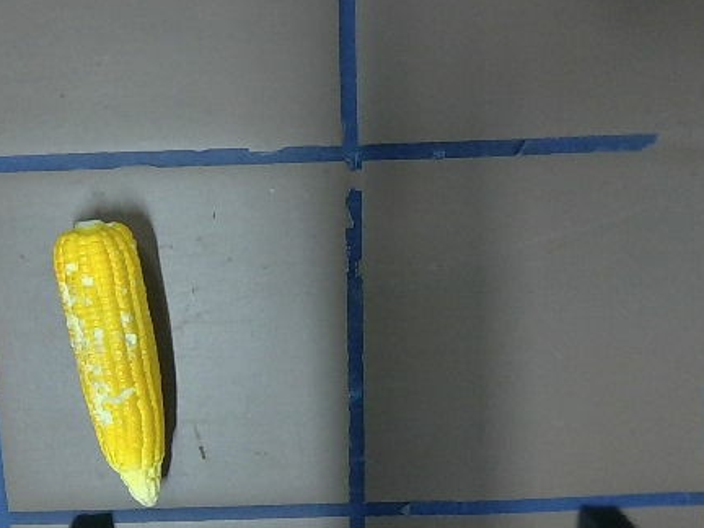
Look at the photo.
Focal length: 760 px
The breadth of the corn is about 4.6 centimetres.
